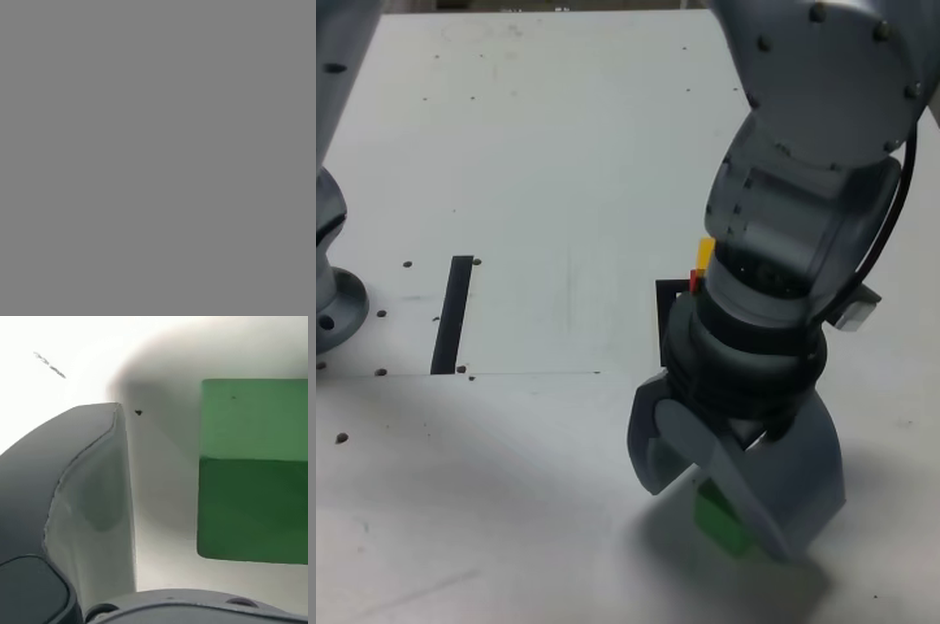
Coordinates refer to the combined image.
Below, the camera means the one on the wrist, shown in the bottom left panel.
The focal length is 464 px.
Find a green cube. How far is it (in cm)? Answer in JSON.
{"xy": [279, 471], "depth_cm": 11.5}
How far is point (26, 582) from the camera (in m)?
0.071
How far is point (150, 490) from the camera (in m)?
0.182
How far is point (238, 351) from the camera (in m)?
0.140
